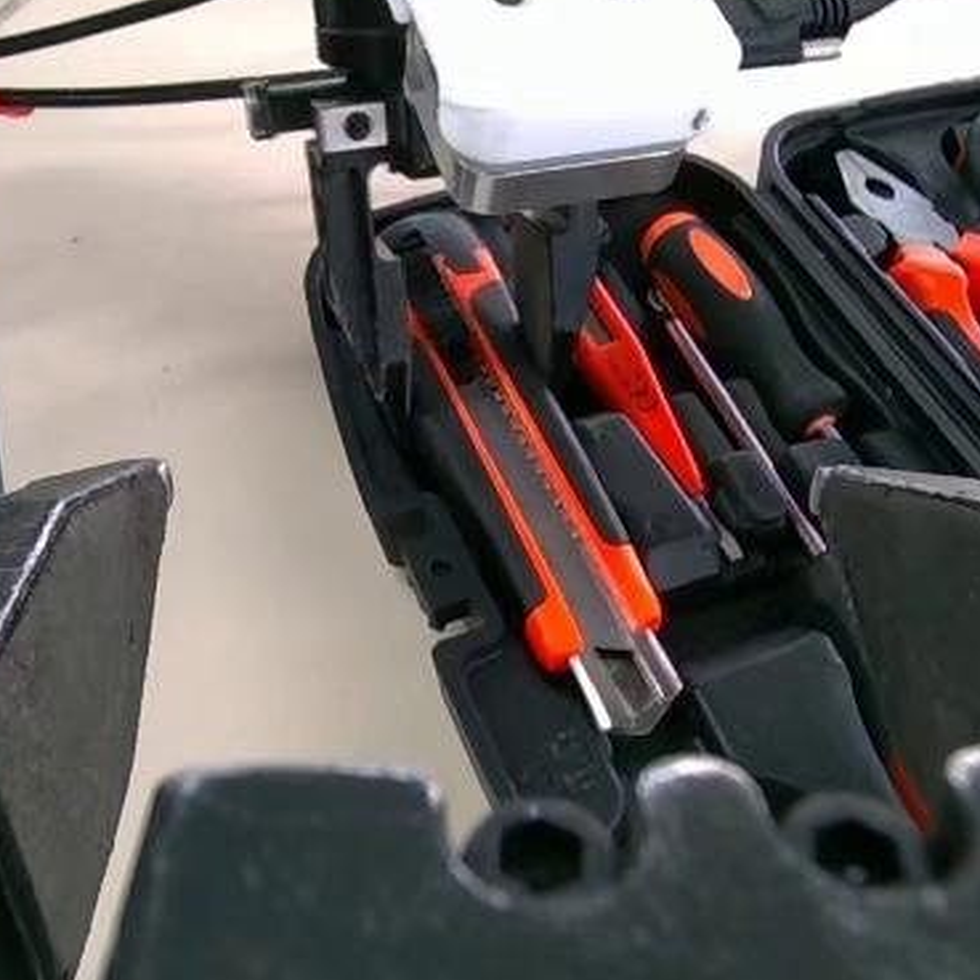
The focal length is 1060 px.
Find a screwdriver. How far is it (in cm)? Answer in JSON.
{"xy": [495, 431], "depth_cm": 25.9}
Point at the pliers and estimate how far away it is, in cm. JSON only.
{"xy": [965, 282], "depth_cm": 28.8}
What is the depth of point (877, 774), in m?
0.21
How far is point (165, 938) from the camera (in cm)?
4.9
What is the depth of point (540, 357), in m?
0.27
